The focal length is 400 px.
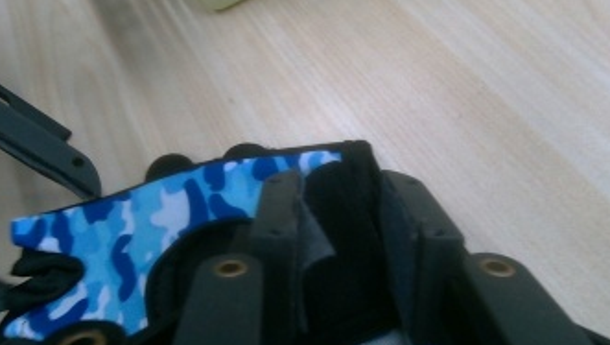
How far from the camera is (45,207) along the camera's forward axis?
137 millimetres

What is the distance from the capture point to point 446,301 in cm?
7.3

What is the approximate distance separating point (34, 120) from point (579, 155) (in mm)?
174

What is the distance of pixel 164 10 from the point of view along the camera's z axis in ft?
0.576

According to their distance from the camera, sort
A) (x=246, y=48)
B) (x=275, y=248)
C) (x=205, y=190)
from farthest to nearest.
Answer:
1. (x=246, y=48)
2. (x=205, y=190)
3. (x=275, y=248)

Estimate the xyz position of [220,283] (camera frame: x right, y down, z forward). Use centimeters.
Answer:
(-1.4, 1.8, 6.4)

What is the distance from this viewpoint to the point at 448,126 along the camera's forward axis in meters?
0.134

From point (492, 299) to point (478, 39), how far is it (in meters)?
0.117

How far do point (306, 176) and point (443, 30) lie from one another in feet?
0.304

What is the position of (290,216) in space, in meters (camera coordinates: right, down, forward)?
(-0.003, 0.009, 0.078)

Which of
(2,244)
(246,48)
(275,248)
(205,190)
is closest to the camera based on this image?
(275,248)

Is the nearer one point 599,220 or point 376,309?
point 376,309

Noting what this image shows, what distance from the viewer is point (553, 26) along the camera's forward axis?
148 mm

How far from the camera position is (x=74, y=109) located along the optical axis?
0.510ft

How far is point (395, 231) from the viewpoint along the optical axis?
0.086 m

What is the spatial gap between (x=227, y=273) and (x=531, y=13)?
5.94 inches

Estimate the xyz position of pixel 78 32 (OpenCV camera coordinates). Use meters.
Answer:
(-0.100, -0.062, 0.175)

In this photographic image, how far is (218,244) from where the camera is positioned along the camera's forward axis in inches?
3.63

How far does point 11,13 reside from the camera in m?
0.186

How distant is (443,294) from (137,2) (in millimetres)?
177

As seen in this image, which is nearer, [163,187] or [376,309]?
[376,309]

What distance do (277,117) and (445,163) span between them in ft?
0.194

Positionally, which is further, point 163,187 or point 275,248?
point 163,187
